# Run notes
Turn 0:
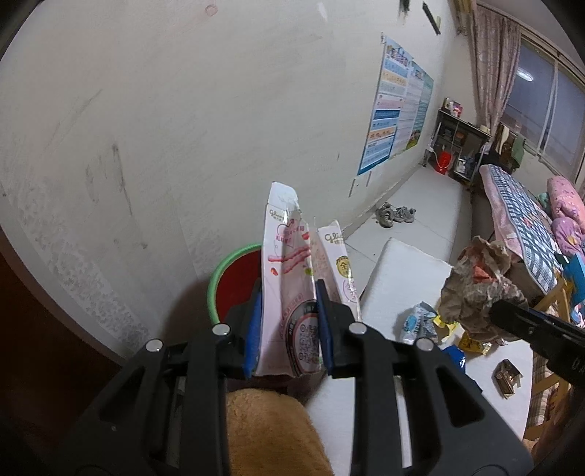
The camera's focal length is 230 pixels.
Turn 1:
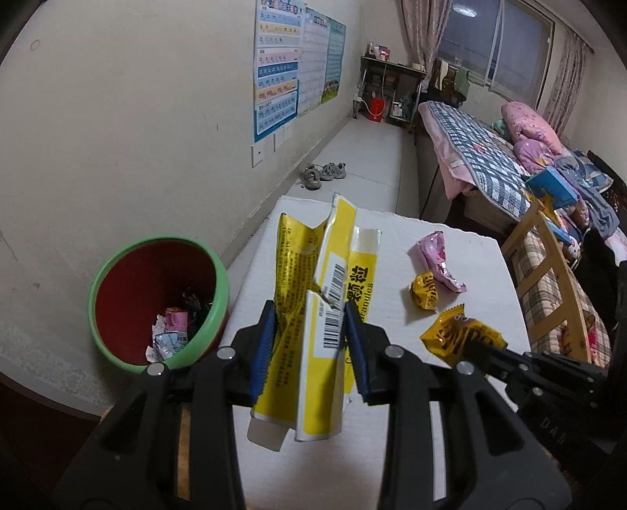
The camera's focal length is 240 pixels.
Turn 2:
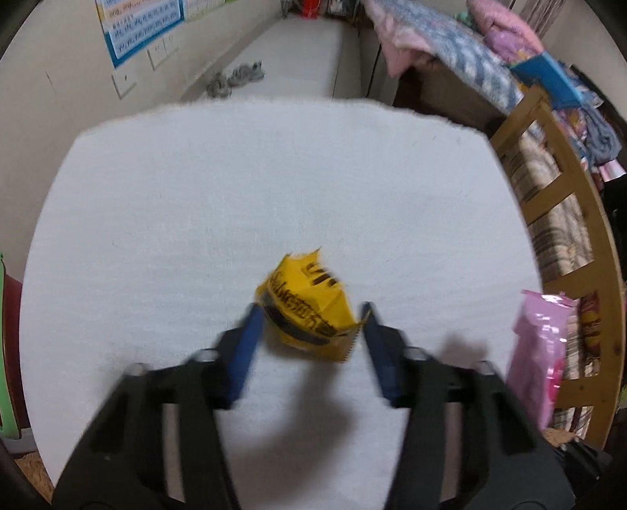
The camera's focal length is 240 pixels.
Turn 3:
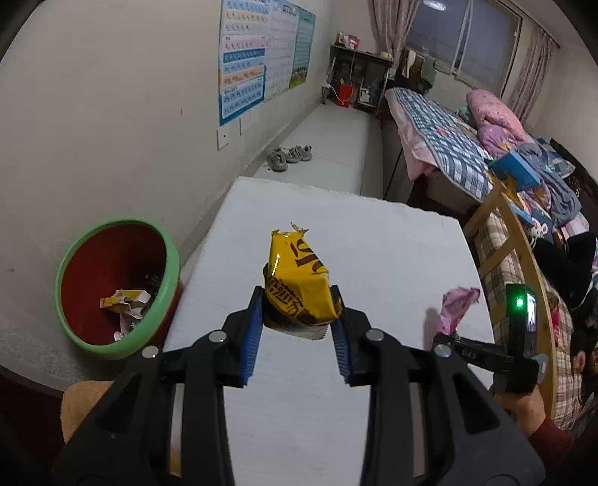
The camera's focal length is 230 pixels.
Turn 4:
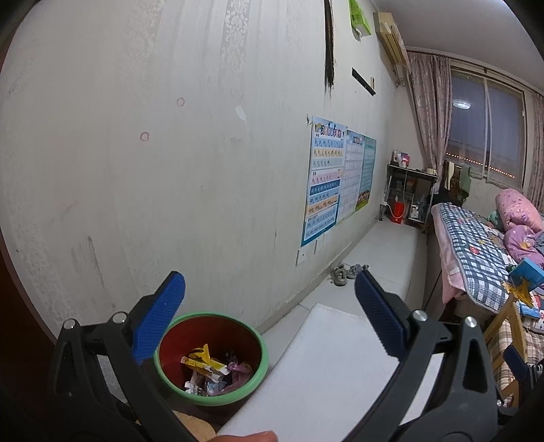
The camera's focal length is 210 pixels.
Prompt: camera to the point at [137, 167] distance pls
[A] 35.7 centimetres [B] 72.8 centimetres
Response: [A]

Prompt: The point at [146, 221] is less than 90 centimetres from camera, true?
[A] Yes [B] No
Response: [A]

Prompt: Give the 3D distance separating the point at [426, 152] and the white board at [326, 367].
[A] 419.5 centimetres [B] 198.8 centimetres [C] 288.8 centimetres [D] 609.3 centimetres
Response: [C]

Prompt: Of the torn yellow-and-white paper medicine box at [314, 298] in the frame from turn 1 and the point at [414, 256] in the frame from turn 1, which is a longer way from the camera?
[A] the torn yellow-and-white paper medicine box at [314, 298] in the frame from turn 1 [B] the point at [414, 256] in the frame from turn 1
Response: [B]

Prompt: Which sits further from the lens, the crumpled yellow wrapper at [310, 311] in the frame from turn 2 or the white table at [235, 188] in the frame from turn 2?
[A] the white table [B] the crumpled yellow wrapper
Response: [A]

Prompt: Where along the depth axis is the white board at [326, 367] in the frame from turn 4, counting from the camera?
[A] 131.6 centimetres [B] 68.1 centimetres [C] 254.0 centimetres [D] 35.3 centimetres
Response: [D]

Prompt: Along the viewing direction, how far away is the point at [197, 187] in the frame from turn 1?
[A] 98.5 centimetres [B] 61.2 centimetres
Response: [B]

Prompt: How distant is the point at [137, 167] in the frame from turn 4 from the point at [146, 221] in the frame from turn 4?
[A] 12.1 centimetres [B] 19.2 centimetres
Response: [A]

